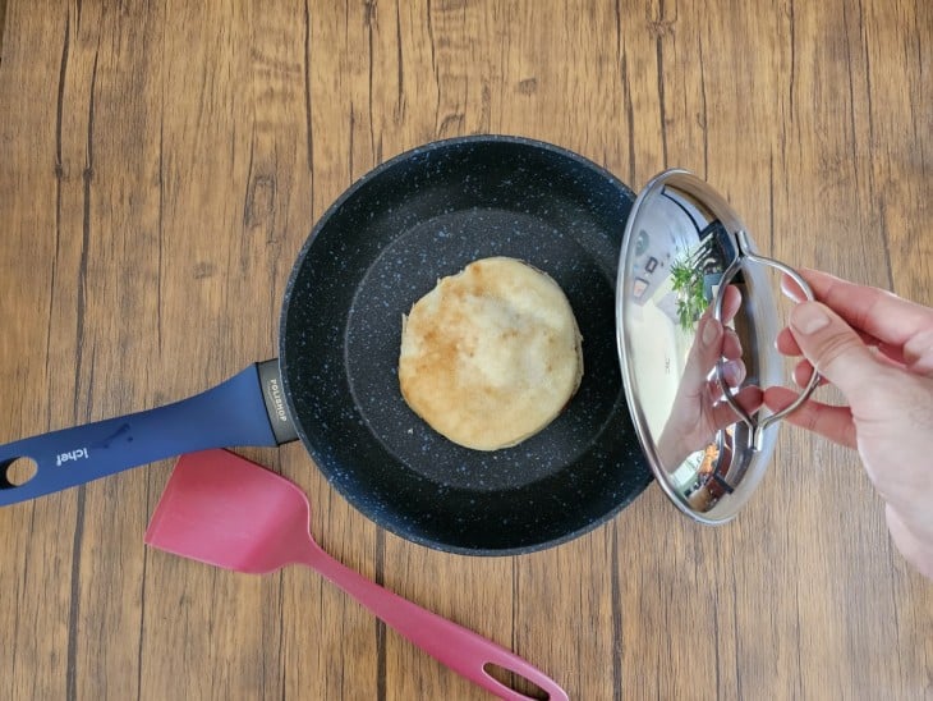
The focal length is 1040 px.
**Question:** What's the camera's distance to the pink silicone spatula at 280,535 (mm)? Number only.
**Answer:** 590

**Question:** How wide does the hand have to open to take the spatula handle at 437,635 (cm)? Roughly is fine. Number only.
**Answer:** 2

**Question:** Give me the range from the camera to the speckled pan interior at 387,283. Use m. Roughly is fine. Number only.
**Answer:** 0.66

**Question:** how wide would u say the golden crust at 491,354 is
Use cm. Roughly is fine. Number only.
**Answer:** 11

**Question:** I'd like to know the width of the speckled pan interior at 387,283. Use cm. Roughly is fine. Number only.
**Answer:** 25

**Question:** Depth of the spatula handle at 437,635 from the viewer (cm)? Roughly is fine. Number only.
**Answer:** 58

